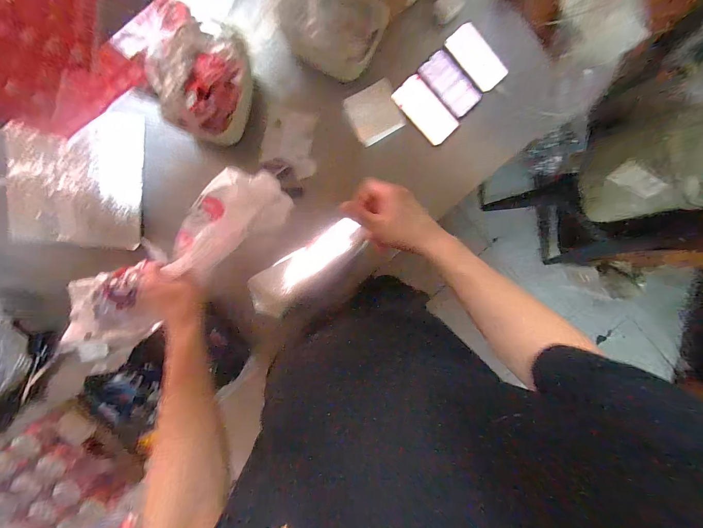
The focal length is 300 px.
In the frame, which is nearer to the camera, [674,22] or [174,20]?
[174,20]

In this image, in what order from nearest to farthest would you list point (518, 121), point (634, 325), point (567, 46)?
point (567, 46) → point (518, 121) → point (634, 325)

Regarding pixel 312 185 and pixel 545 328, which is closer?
pixel 545 328

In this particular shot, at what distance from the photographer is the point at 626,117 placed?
3.218 feet

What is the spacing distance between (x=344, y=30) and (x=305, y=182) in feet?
1.037

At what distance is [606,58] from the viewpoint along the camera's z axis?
0.655 metres

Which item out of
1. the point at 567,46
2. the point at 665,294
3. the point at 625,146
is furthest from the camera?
the point at 665,294

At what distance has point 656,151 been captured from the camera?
89.1 centimetres

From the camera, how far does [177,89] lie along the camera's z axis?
57.9cm

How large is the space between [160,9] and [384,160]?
0.539 m

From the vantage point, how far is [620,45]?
64.7 centimetres

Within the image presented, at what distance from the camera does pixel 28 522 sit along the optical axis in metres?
0.598

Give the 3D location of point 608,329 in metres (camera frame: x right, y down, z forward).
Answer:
(1.340, 0.342, 1.537)

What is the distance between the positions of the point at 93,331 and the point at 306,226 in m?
0.515

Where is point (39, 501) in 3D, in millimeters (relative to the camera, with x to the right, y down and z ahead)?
(-639, 487, 606)

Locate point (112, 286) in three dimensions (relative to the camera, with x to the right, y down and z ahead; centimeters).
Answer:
(-50.6, 4.9, 62.4)

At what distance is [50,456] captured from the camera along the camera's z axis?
608 mm

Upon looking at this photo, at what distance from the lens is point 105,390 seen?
584 mm

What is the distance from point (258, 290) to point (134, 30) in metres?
0.559

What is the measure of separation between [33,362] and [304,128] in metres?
0.840

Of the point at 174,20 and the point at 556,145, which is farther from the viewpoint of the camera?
the point at 556,145

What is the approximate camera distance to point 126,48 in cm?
57.3

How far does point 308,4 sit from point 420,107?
0.993 feet
